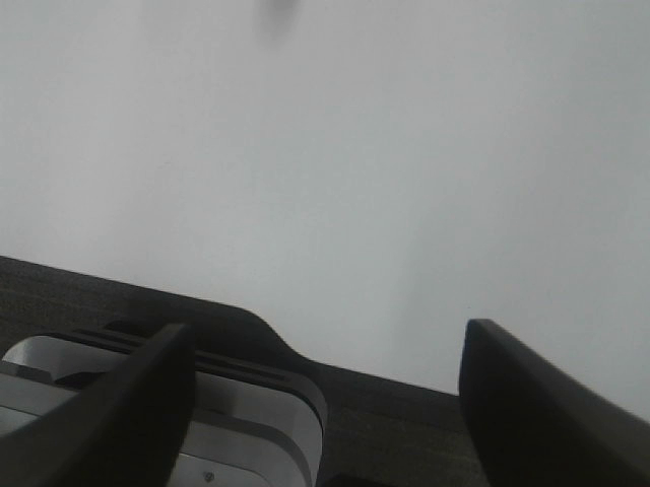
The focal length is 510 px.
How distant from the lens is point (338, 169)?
1.170ft

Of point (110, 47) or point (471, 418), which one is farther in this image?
point (110, 47)

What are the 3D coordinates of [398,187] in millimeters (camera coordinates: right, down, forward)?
(51, -27, 353)

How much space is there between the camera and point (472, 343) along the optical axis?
11.2cm

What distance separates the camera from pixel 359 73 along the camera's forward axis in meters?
0.360

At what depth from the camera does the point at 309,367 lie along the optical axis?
1.177 feet

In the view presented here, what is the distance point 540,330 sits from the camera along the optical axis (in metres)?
0.341

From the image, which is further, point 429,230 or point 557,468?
point 429,230

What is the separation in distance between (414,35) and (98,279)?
286mm

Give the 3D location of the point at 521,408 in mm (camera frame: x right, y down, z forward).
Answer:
(35, 32, 91)

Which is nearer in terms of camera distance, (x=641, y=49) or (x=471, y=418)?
(x=471, y=418)

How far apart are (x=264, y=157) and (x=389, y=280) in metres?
0.123

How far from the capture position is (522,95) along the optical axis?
35.2 centimetres

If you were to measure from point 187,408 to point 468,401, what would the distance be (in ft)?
0.207

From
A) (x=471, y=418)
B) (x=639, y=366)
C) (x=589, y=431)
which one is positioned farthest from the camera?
(x=639, y=366)

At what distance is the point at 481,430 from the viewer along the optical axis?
10.8 centimetres

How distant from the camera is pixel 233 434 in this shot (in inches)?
11.39

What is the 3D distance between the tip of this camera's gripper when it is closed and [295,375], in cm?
24.4

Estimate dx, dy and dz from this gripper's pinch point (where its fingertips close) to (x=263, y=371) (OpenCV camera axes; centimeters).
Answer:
(-4.2, 6.8, 22.6)

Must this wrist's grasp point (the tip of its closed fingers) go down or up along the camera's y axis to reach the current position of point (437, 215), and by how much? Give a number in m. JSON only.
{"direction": "up", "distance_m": 0.038}

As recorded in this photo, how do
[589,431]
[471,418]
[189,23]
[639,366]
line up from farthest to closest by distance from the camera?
[189,23] → [639,366] → [471,418] → [589,431]

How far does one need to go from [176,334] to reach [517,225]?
28.9 cm

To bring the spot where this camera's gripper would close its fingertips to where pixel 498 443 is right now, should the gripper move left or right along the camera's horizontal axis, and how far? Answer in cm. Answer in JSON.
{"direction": "right", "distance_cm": 3.4}

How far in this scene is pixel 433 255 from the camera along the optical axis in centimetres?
34.8

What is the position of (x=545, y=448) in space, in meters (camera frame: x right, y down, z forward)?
(0.035, 0.036, 0.082)

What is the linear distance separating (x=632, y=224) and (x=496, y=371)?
297 millimetres

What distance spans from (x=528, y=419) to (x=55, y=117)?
1.258 feet
